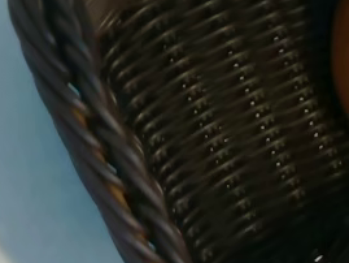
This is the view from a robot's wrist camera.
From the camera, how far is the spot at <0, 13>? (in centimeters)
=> 27 centimeters
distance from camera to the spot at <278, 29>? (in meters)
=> 0.31 meters
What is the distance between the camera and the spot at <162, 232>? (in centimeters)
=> 20 centimeters
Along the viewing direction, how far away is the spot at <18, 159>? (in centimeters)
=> 28 centimeters
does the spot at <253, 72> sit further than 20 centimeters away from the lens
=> yep
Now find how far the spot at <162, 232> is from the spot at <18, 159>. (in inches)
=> 4 inches
